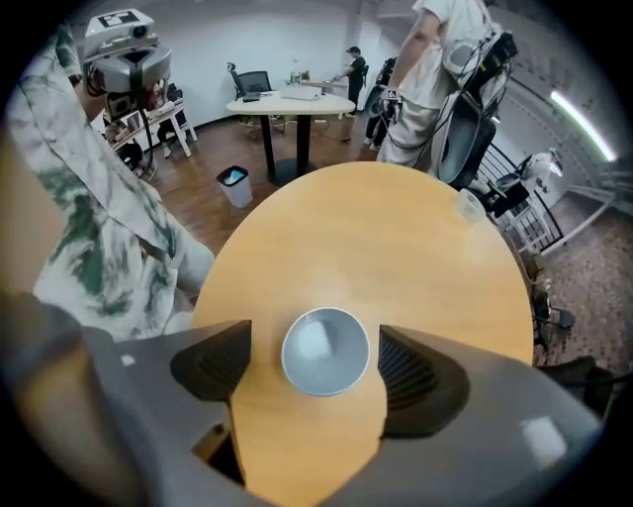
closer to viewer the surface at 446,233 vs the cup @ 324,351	The cup @ 324,351
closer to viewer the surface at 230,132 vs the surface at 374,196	The surface at 374,196
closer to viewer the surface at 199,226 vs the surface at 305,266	The surface at 305,266
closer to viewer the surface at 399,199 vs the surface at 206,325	The surface at 206,325
